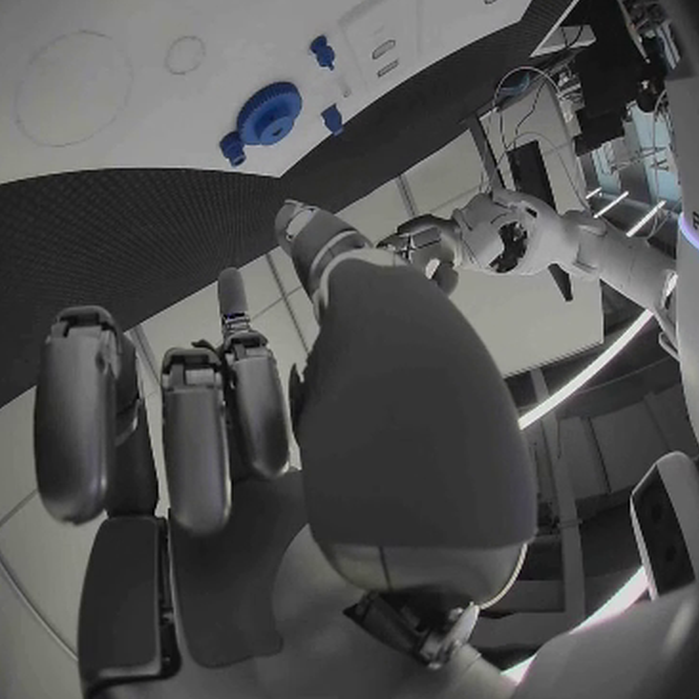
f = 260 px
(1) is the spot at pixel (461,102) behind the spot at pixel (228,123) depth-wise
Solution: yes
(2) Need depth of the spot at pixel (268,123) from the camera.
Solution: 17.6 centimetres
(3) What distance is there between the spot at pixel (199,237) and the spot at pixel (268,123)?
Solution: 30.0 centimetres
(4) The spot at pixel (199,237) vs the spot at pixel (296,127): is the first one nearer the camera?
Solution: no
